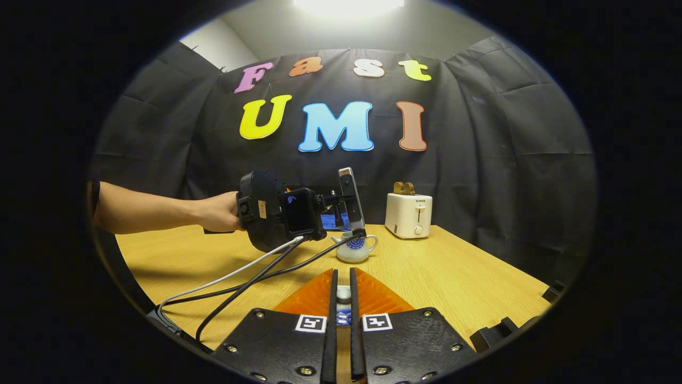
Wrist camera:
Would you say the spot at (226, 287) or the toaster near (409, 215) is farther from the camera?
the toaster near (409, 215)
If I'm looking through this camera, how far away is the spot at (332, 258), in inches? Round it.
15 inches
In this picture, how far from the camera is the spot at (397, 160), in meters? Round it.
0.75 meters
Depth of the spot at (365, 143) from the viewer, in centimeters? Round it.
75 centimeters
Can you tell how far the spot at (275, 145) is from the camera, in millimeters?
765 millimeters
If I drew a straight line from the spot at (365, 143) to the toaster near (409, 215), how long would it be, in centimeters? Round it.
42 centimeters
